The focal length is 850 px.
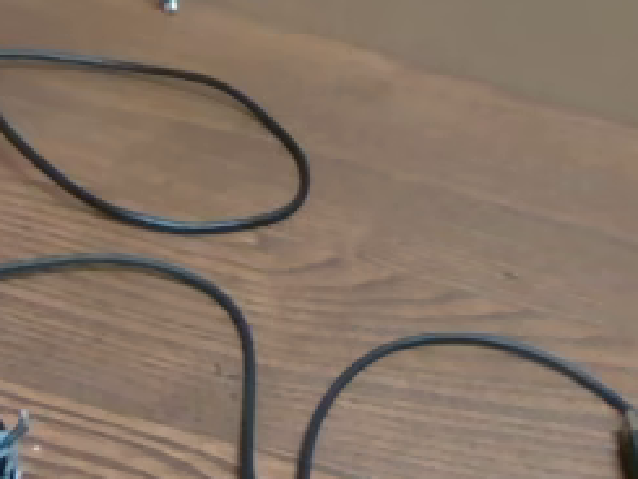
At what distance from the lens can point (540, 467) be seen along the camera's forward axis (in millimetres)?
325

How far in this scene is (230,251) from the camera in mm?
400

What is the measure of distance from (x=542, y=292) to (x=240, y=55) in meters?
0.27

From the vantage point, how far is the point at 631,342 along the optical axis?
1.299ft

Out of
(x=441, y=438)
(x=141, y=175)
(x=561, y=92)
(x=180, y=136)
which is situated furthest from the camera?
(x=561, y=92)

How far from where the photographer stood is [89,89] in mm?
493

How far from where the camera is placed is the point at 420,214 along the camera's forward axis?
0.45 metres

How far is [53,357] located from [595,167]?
35.5 centimetres

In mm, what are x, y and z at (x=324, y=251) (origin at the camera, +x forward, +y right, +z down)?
(412, 4, 5)

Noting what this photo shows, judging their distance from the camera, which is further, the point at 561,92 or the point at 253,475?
the point at 561,92

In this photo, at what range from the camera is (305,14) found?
0.62 m

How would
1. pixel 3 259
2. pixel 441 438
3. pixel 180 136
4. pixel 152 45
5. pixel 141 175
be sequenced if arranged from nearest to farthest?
pixel 441 438 < pixel 3 259 < pixel 141 175 < pixel 180 136 < pixel 152 45

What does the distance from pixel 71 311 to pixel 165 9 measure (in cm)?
31.4

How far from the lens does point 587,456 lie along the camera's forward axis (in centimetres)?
33.3

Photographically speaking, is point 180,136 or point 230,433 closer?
point 230,433

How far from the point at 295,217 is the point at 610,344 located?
166 millimetres

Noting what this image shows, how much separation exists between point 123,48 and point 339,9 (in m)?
0.16

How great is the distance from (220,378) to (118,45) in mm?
287

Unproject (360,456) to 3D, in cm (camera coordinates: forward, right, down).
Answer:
(31.7, 1.6, 7.9)

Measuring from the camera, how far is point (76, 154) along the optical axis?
17.35 inches

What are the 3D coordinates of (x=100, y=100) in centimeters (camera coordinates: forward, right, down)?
(48.8, -12.0, -7.9)

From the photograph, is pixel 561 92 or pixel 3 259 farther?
pixel 561 92

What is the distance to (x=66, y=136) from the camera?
1.482 feet
